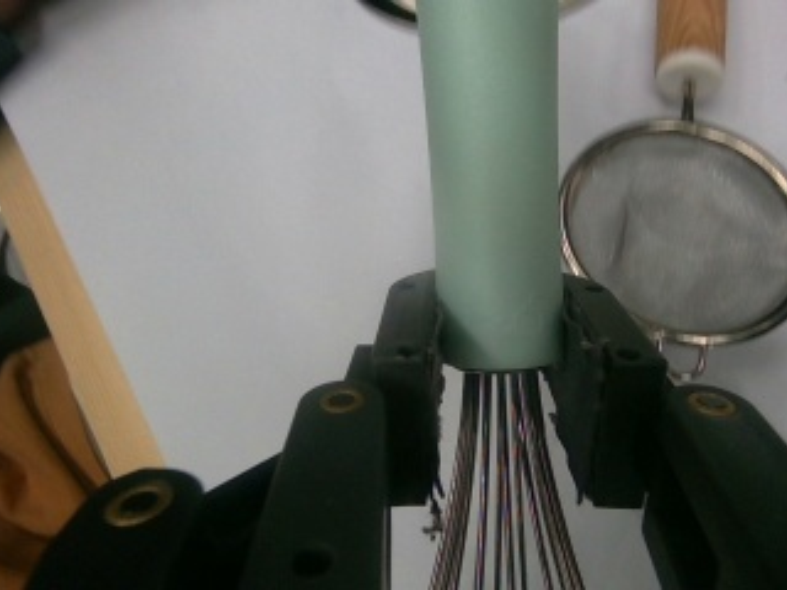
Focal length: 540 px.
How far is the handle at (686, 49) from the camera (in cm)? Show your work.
Real size: about 2.0 cm
Opposite edges: (658, 49), (725, 51)
Size in the image = sqrt((725 - 658)^2 + (51 - 49)^2) = 67 px
Depth = focal length * real size / size in the image = 540 * 2.0 / 67 = 16.1 cm
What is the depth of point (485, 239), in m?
0.087
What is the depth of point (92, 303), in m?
0.217
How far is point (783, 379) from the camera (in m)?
0.154
